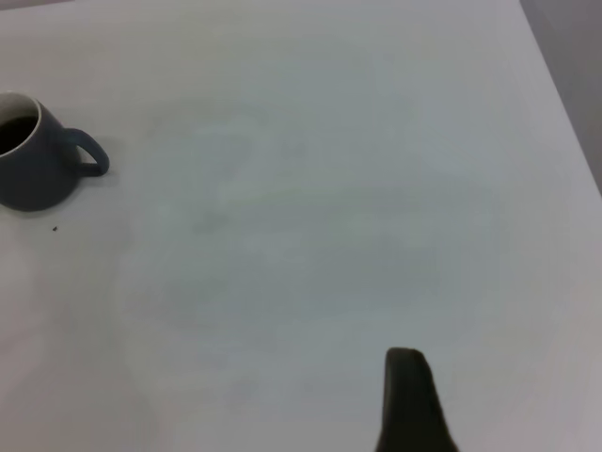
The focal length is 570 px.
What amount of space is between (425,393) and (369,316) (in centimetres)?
39.8

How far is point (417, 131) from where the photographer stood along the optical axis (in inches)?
23.44

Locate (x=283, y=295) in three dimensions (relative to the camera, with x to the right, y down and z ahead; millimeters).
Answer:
(-11, 58, 511)

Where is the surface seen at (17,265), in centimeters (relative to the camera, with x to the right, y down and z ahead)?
(-25.8, 3.2, 53.5)

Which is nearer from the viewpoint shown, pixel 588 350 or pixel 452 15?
pixel 588 350

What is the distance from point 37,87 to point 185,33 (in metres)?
0.177

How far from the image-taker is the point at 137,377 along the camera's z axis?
1.572ft

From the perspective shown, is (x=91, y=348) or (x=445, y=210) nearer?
(x=91, y=348)

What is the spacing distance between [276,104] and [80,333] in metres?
0.304

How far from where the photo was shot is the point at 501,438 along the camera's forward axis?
44.6 centimetres

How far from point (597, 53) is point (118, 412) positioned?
2.233ft

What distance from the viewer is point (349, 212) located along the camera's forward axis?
1.807 feet

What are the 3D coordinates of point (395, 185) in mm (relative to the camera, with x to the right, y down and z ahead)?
(98, -44, 564)

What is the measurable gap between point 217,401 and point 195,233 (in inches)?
6.32

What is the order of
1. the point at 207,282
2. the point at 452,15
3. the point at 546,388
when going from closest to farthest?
the point at 546,388 < the point at 207,282 < the point at 452,15

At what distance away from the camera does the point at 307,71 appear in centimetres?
64.2

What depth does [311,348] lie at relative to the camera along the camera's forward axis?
486mm

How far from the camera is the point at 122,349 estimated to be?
49.1cm

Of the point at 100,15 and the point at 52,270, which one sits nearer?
the point at 52,270

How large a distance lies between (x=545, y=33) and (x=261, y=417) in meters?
0.599

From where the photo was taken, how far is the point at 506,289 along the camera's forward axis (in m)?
0.507

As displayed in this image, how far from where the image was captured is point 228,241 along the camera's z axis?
1.770ft

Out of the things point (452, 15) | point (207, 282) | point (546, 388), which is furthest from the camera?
point (452, 15)
